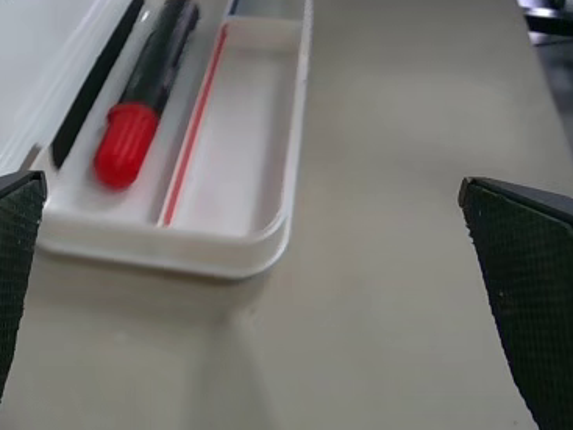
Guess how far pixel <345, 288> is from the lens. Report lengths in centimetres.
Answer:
~18.5 cm
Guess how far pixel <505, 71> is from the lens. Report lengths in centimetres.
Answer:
~27.2 cm
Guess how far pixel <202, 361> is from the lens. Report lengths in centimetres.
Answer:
~16.7 cm
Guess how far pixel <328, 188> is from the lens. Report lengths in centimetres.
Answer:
~21.2 cm
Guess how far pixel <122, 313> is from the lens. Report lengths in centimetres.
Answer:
~17.4 cm
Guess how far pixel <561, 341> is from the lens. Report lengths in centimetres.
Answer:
~8.0 cm
